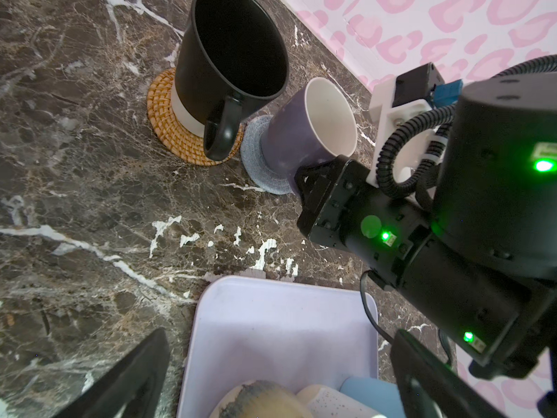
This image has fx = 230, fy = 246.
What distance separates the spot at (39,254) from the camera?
172 millimetres from the camera.
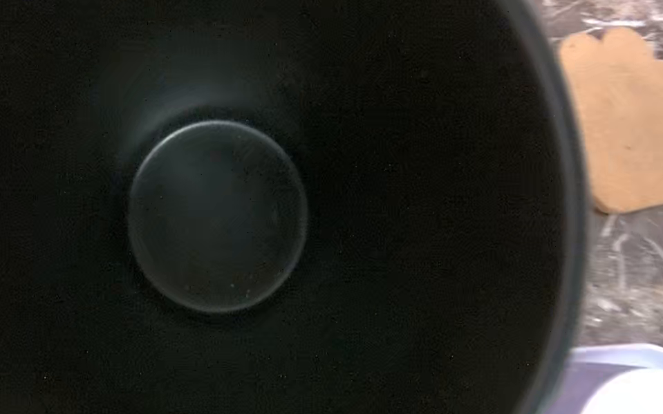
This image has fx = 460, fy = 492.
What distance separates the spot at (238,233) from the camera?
142 millimetres from the camera.
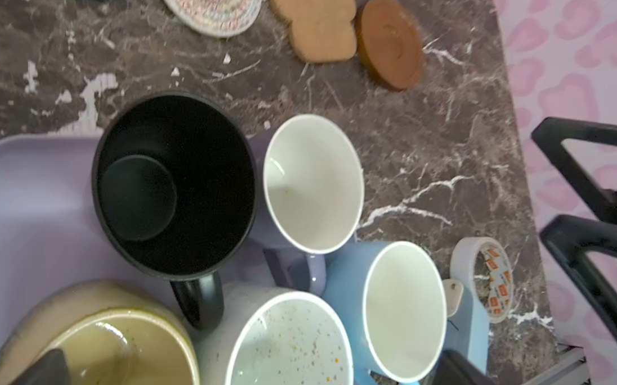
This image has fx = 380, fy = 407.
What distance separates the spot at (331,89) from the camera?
403 millimetres from the camera.
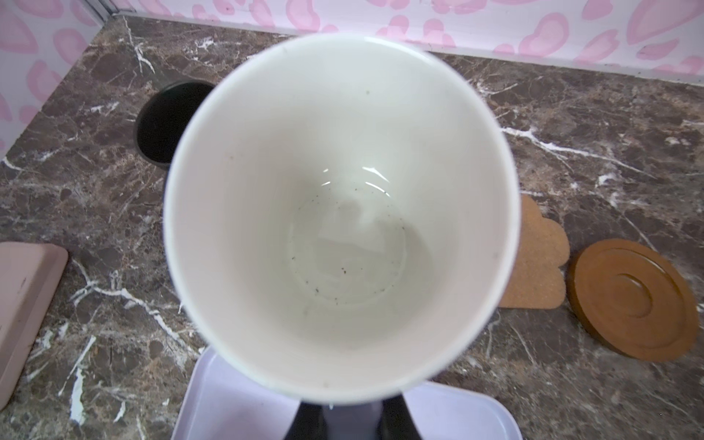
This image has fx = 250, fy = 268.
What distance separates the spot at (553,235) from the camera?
274 millimetres from the camera.
